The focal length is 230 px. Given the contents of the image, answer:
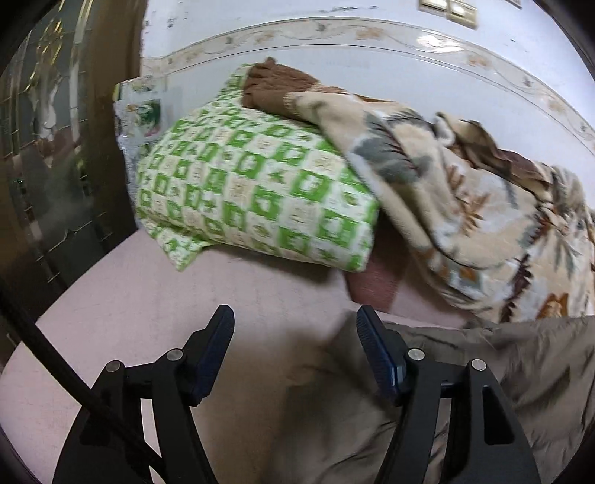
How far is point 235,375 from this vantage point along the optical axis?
10.08 inches

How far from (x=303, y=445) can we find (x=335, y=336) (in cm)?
17.1

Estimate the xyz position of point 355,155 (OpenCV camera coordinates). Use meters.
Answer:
(0.076, -0.120, 0.272)

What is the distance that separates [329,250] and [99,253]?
2.946 feet

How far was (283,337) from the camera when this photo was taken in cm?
31.1

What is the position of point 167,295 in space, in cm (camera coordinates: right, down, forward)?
(-22.2, 8.2, 34.7)

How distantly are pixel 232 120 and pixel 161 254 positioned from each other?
304mm

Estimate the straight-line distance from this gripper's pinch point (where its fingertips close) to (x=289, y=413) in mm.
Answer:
182

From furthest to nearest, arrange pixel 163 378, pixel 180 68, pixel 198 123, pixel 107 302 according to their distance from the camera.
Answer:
pixel 180 68, pixel 198 123, pixel 107 302, pixel 163 378

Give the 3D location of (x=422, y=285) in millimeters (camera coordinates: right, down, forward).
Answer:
(208, 60, 333)

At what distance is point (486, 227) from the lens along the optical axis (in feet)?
0.944

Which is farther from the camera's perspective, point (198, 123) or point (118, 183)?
point (118, 183)

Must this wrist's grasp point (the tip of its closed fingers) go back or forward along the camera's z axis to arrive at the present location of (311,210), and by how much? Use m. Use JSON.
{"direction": "forward", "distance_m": 0.142}

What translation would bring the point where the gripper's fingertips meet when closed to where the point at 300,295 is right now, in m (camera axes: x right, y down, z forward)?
(0.007, 0.044, 0.246)

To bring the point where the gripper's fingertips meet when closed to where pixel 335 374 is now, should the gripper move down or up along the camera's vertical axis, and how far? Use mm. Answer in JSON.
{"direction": "down", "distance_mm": 128}

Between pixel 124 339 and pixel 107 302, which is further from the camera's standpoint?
pixel 107 302

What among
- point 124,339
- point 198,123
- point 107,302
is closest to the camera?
point 124,339

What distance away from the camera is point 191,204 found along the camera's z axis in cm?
34.8

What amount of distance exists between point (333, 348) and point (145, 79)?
0.885 metres

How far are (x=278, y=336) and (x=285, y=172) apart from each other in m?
0.226

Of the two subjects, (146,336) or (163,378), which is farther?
(146,336)

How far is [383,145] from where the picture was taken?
0.264m

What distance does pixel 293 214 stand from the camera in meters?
0.280

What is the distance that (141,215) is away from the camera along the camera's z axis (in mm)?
432

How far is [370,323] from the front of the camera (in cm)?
9.5

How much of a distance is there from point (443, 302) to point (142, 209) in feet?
2.022

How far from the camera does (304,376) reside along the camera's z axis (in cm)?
26.3
